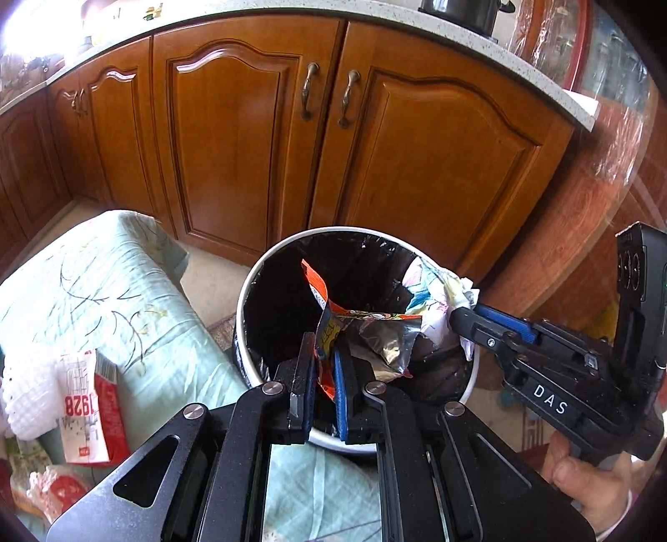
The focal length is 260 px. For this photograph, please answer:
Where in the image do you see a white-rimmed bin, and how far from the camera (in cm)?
(346, 230), 24.7 cm

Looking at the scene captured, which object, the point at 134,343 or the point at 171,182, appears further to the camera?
the point at 171,182

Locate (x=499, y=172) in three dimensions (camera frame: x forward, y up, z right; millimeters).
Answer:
(361, 186, 327)

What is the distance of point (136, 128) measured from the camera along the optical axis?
1.617ft

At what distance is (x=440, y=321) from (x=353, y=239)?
120 mm

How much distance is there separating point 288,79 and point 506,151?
1.338 feet

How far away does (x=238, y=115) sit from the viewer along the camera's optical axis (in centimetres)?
42.8

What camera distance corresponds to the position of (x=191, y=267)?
2.537 feet

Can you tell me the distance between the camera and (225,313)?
0.71 m

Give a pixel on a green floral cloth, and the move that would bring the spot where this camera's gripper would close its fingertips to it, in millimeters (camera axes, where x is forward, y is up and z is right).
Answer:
(104, 292), offset (50, 17, -206)

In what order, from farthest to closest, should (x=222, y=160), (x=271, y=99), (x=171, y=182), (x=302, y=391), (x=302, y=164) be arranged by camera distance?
(x=171, y=182), (x=222, y=160), (x=302, y=164), (x=271, y=99), (x=302, y=391)

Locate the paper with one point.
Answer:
(434,288)

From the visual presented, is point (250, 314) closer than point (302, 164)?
Yes

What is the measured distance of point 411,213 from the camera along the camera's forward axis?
1.613 ft

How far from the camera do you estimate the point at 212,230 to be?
70.5cm

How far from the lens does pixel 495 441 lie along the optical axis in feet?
0.15

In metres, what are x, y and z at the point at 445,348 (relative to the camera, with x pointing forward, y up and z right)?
(0.207, -0.068, 0.113)

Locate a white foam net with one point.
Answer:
[21, 400]

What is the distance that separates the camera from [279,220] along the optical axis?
23.72 inches

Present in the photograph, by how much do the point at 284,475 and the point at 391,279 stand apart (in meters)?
0.21

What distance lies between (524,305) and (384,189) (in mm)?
398
